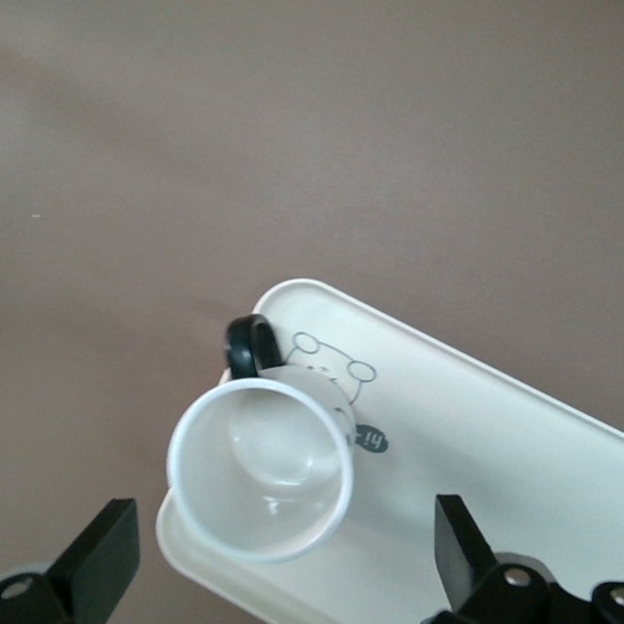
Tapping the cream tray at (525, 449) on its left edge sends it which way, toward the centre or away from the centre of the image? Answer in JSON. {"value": "away from the centre"}
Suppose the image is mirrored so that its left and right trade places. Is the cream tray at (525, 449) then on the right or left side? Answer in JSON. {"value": "left"}
